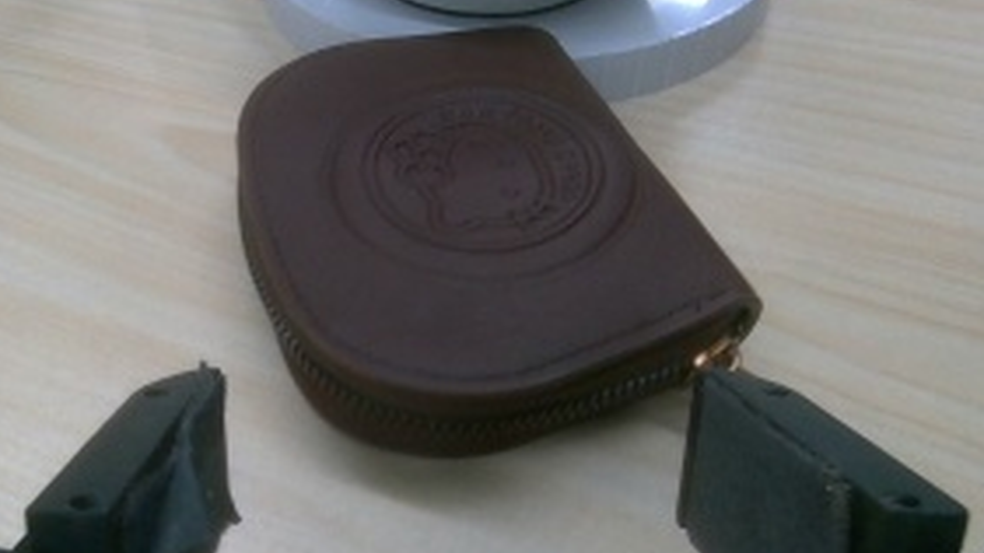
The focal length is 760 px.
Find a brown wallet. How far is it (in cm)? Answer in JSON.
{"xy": [499, 281], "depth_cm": 13.7}
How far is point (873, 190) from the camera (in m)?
0.187
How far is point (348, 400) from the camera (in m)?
0.132
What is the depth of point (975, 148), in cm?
19.5
